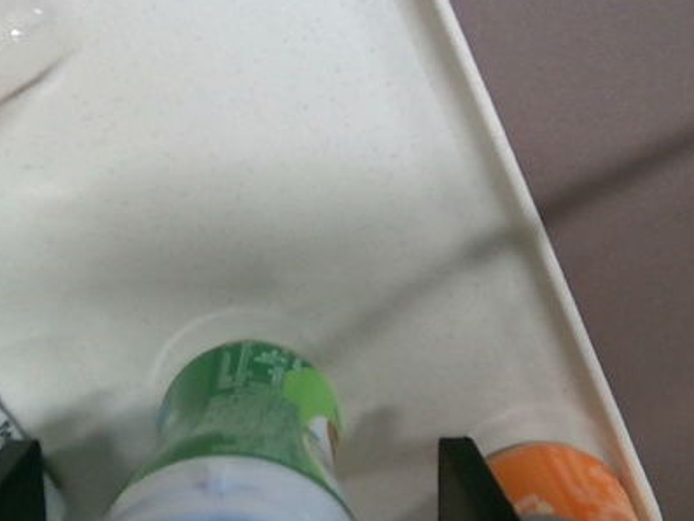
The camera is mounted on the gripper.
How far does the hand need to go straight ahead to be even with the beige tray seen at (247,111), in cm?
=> roughly 3.4 cm
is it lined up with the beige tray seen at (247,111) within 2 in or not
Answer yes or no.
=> no
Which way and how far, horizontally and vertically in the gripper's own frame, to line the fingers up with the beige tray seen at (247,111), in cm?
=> left 0.2 cm; up 7.7 cm
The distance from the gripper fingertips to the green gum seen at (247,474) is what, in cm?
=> roughly 4.2 cm
